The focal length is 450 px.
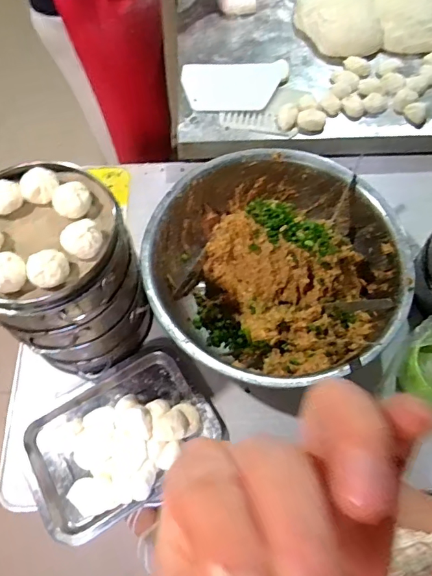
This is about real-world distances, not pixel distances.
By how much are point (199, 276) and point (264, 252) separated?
130 mm

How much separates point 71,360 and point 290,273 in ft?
1.10

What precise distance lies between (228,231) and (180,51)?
472 millimetres

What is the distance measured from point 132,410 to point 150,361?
0.309ft

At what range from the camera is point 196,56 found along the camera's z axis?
2.960ft

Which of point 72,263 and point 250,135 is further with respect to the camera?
point 250,135

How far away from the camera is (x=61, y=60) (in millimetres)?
1012

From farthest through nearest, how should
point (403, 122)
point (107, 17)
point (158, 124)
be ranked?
point (158, 124)
point (107, 17)
point (403, 122)

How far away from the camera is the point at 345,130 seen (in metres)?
0.82

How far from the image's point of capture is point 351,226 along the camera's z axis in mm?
736

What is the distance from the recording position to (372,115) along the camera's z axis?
826 mm

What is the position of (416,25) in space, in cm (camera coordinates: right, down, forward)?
(39.4, -51.5, 87.6)

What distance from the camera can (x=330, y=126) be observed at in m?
0.82

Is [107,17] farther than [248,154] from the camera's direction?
Yes

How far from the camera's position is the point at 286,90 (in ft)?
2.84

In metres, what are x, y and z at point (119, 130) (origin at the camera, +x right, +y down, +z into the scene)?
(-0.256, -0.415, 1.177)

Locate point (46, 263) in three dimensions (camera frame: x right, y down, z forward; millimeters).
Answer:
(-174, -26, 459)

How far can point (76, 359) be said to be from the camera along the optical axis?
0.63m

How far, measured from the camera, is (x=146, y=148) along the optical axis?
125.3 cm

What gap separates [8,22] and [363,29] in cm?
171.3

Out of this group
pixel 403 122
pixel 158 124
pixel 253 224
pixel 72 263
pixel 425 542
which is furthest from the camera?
pixel 158 124

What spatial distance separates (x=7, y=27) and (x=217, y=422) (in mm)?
2074
